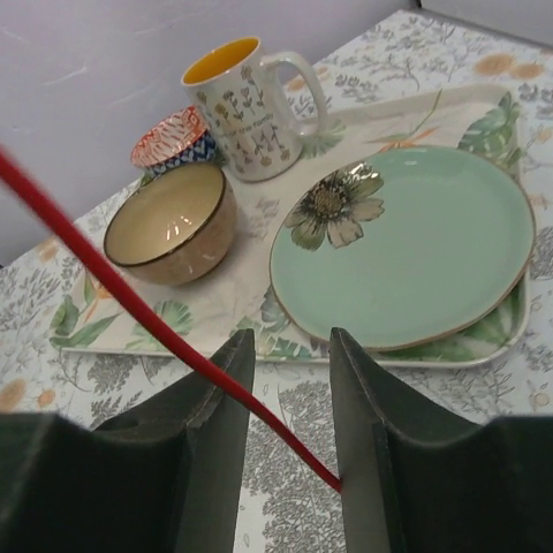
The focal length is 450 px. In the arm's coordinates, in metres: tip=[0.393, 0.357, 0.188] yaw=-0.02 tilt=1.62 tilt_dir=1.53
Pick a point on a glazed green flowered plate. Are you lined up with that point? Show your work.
Glazed green flowered plate: pixel (406, 244)
Spot straight below the gripper: (394, 493)
Gap right in the picture ≈ 0.040 m
Gap up in the picture ≈ 0.172 m
Picture right, in the arm's axes = (cos(yaw), sin(yaw)) = (cos(-0.02), sin(-0.02)) = (1.000, -0.020)
Picture up, in the arm's axes = (-sin(yaw), cos(yaw)) = (0.020, 1.000)
Move = gap right · picture right + gap up · picture up = 0.040 · (1.000, -0.020) + 0.172 · (0.020, 1.000) = (0.043, 0.171) m
Goal = tip + move = (0.393, 0.357) + (0.043, 0.171) = (0.436, 0.528) m
Length of the move = √(0.043² + 0.171²) = 0.176 m
Lined up (within 0.02 m)? 0.176 ≥ 0.02, so no
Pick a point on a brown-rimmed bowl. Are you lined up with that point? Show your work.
Brown-rimmed bowl: pixel (171, 233)
Spot straight below the gripper: (394, 493)
Gap right in the picture ≈ -0.178 m
Gap up in the picture ≈ 0.255 m
Picture right, in the arm's axes = (cos(yaw), sin(yaw)) = (cos(-0.02), sin(-0.02)) = (1.000, -0.020)
Picture up, in the arm's axes = (-sin(yaw), cos(yaw)) = (0.020, 1.000)
Move = gap right · picture right + gap up · picture up = -0.178 · (1.000, -0.020) + 0.255 · (0.020, 1.000) = (-0.173, 0.259) m
Goal = tip + move = (0.393, 0.357) + (-0.173, 0.259) = (0.220, 0.616) m
Length of the move = √((-0.173)² + 0.259²) = 0.311 m
Lined up (within 0.02 m)? 0.311 ≥ 0.02, so no
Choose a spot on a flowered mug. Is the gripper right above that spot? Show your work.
Flowered mug: pixel (232, 85)
Spot straight below the gripper: (394, 493)
Gap right in the picture ≈ -0.073 m
Gap up in the picture ≈ 0.324 m
Picture right, in the arm's axes = (cos(yaw), sin(yaw)) = (cos(-0.02), sin(-0.02)) = (1.000, -0.020)
Picture up, in the arm's axes = (-sin(yaw), cos(yaw)) = (0.020, 1.000)
Move = gap right · picture right + gap up · picture up = -0.073 · (1.000, -0.020) + 0.324 · (0.020, 1.000) = (-0.067, 0.325) m
Goal = tip + move = (0.393, 0.357) + (-0.067, 0.325) = (0.326, 0.682) m
Length of the move = √((-0.067)² + 0.325²) = 0.332 m
Lined up (within 0.02 m)? 0.332 ≥ 0.02, so no
